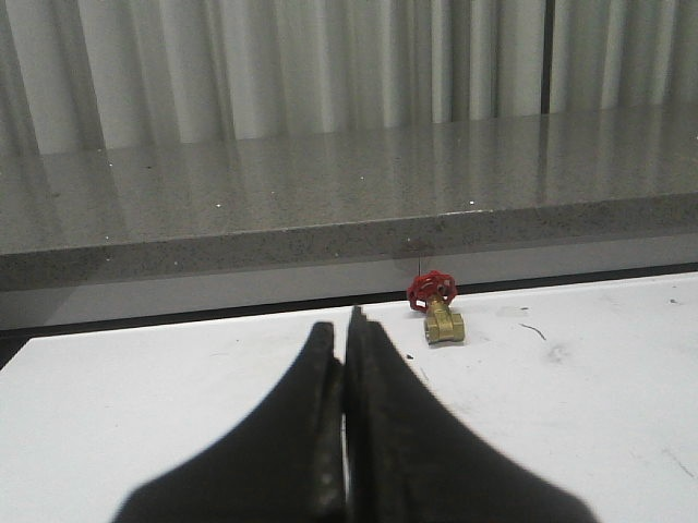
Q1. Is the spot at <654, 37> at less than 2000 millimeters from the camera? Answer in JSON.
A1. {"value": true}

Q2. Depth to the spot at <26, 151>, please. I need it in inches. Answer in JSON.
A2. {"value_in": 45.2}

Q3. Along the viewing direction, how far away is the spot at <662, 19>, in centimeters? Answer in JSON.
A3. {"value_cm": 113.2}

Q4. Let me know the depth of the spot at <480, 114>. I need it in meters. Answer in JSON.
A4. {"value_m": 1.167}

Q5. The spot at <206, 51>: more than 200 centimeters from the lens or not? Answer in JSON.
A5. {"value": false}

